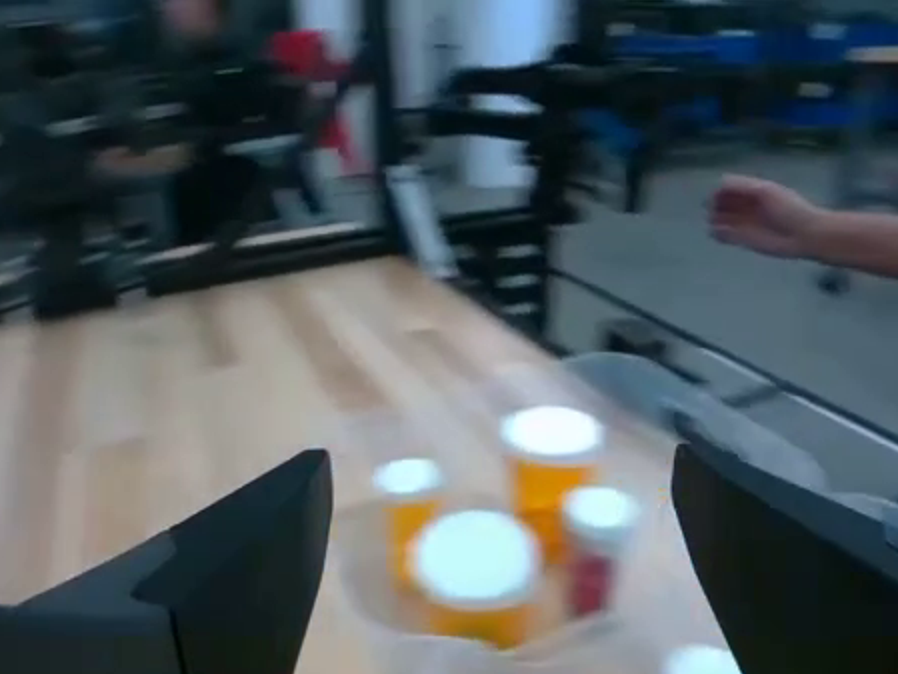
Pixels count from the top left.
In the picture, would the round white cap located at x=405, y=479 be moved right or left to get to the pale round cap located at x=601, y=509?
right
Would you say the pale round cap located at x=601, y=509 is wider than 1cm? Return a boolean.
true
